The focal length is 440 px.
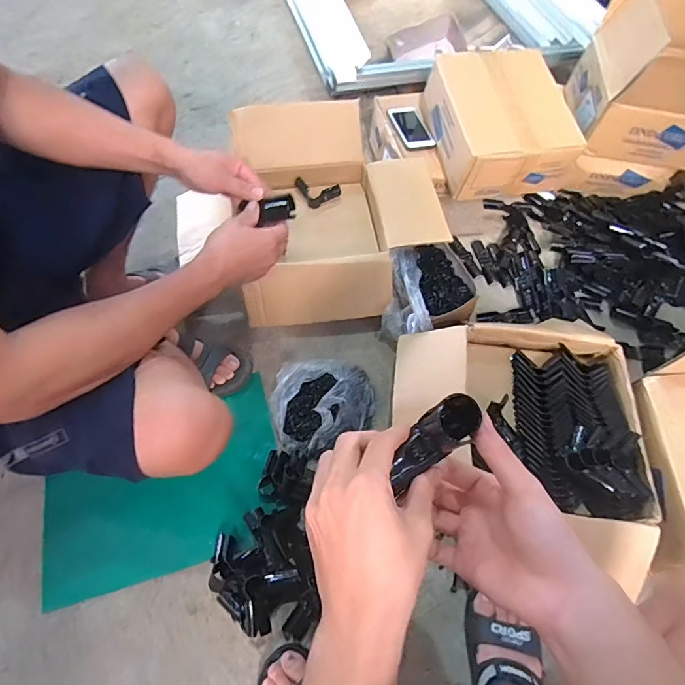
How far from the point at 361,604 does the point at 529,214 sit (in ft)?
3.578

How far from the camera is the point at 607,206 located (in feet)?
3.627

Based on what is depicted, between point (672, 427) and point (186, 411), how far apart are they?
0.753 meters

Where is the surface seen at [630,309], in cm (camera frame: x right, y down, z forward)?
(63.8, -7.3, 97.5)

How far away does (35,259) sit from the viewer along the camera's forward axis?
25.24 inches

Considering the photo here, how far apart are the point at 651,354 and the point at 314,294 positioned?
0.746m

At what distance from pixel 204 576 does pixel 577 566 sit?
0.611m

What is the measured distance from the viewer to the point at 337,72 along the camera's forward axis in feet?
3.856

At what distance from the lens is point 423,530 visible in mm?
311

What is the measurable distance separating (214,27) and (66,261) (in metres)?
1.258

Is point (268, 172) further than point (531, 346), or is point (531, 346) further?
point (268, 172)

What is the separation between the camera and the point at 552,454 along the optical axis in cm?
71.0

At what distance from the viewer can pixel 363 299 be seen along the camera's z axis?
2.911 ft

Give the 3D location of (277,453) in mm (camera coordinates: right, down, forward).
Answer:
(-119, 203, 804)

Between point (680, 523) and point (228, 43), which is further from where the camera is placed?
point (228, 43)

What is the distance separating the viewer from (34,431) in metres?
0.474

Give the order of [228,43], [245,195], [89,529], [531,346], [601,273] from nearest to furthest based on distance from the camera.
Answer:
[245,195] < [89,529] < [531,346] < [601,273] < [228,43]

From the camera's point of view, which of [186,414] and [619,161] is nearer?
[186,414]

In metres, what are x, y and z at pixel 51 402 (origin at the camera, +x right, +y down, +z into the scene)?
(-0.298, 0.061, 0.451)

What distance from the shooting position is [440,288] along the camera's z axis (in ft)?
3.124

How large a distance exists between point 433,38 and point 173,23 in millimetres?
887

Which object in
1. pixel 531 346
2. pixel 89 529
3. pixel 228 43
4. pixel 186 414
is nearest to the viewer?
pixel 186 414

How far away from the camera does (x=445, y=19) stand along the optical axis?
1285 millimetres
